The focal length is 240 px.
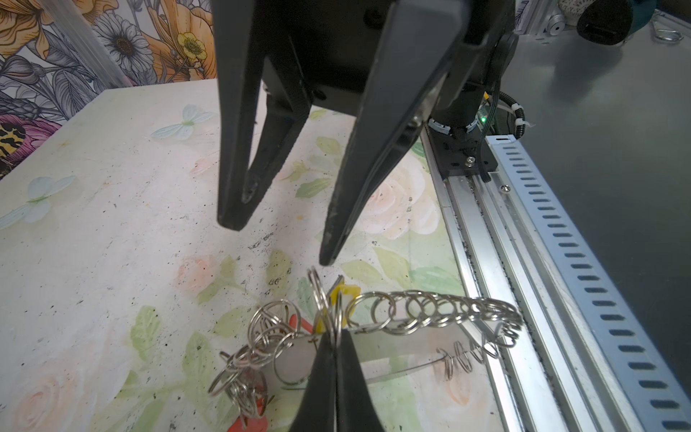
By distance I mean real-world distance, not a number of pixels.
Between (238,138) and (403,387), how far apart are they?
21.0cm

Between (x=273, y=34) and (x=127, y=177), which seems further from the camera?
(x=127, y=177)

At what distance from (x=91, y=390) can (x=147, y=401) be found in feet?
0.186

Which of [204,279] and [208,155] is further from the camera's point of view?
[208,155]

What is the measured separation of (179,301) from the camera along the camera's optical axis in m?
0.254

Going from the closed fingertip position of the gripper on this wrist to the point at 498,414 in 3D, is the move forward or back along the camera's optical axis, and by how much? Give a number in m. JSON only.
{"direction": "forward", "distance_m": 0.085}

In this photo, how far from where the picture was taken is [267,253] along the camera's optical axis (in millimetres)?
277

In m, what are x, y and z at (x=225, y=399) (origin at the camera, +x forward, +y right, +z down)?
(0.199, -0.092, 0.147)

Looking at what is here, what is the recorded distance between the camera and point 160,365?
220 millimetres

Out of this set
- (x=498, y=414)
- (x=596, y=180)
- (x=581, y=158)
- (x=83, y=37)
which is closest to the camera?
(x=498, y=414)

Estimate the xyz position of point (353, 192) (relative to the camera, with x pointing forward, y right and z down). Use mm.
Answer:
(74, 5, -4)

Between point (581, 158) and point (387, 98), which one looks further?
point (581, 158)

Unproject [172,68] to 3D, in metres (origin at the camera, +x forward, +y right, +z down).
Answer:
(0.635, -0.429, -0.341)

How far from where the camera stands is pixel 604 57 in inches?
17.42

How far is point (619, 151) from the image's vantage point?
31.2 cm

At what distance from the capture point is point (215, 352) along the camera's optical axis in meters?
0.221

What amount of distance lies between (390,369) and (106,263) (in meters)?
0.341

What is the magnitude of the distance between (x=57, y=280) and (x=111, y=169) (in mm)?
188

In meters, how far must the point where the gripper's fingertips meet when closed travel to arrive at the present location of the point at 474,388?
0.164

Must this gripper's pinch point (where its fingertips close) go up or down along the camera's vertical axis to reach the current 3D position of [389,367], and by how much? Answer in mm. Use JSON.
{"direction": "down", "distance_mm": 72}

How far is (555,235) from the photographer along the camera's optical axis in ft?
0.836

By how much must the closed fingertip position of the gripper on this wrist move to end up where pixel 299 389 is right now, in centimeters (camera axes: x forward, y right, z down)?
(10.3, -2.9, 8.7)

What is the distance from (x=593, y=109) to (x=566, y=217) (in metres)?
0.220

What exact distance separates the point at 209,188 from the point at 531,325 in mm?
400

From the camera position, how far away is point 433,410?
0.183 metres

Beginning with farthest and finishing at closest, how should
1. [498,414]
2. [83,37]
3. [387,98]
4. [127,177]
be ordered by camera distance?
[83,37], [127,177], [498,414], [387,98]

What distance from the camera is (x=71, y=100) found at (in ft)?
1.845
